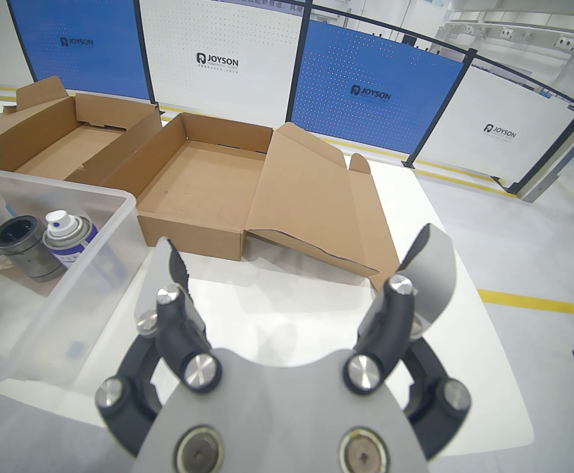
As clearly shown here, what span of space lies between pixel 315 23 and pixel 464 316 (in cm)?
229.6

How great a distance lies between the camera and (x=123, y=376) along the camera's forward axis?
63 mm

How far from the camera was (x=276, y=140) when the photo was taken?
44.9 cm

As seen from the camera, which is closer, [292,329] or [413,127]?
[292,329]

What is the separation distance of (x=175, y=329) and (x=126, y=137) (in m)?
0.467

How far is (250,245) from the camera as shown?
34.0 cm

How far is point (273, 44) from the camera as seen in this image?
1.832 metres

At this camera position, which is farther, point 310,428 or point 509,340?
point 509,340

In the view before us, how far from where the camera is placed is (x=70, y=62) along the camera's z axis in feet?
6.635

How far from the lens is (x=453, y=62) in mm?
1712

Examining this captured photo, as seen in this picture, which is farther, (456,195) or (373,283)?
(456,195)

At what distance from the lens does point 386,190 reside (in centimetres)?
51.0

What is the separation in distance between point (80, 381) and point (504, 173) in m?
3.524

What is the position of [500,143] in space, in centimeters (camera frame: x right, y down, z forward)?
(223.2, -88.7, 210.3)

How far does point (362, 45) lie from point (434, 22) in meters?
1.170

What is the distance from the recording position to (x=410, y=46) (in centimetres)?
169.4

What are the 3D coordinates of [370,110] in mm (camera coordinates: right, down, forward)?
(835, -1172, 2112)

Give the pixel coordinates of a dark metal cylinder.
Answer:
[21, 243]
